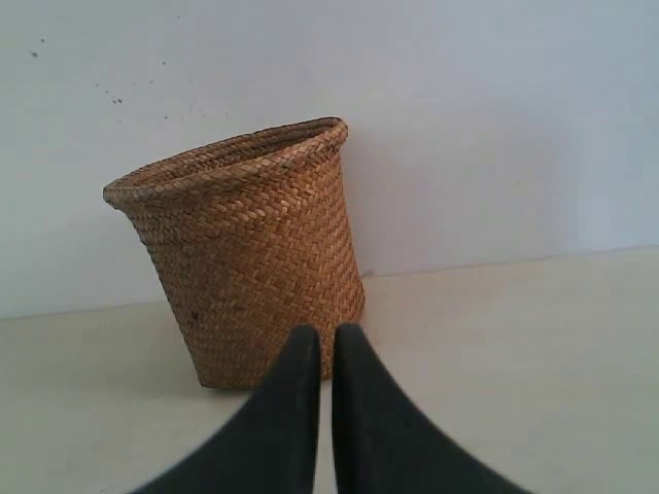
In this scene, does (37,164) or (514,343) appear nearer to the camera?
(514,343)

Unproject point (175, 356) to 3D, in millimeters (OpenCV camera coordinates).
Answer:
(-196, 168, 656)

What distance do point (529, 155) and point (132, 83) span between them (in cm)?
51.6

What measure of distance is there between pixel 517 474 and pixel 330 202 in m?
0.27

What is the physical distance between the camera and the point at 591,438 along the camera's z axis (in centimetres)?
36.7

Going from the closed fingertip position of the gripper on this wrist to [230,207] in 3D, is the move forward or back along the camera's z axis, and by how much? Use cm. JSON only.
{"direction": "forward", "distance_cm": 31.6}

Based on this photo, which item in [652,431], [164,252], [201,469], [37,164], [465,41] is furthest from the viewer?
[37,164]

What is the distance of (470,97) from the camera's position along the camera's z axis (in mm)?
568

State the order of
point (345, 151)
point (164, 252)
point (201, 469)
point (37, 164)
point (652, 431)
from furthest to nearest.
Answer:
1. point (37, 164)
2. point (345, 151)
3. point (164, 252)
4. point (652, 431)
5. point (201, 469)

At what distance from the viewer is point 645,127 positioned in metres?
0.53

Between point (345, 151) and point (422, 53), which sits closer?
point (422, 53)

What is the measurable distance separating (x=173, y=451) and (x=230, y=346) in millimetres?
108

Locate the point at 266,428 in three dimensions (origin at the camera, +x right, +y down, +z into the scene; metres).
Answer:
(-0.009, 0.029, 0.074)

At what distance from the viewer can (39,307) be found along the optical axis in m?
0.94

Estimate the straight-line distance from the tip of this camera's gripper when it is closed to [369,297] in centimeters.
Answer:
54.2

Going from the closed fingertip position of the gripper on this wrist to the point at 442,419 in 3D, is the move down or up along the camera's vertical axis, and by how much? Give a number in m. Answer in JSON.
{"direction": "down", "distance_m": 0.129}

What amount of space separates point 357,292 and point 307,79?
263 millimetres

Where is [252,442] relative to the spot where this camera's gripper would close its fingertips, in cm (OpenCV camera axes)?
(-1.0, -0.2, -5.0)

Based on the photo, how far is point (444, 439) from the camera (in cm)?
7.2

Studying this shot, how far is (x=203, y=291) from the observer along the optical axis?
479 millimetres

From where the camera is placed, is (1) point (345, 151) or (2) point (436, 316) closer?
(2) point (436, 316)

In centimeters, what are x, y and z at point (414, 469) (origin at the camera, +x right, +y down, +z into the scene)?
(1.1, 3.1, 6.4)

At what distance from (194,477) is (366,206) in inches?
23.88

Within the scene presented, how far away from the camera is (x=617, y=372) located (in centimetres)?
42.0

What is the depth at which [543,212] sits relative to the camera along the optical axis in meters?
0.60

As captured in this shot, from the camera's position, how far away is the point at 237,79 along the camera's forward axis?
2.102 ft

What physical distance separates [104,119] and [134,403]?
15.49 inches
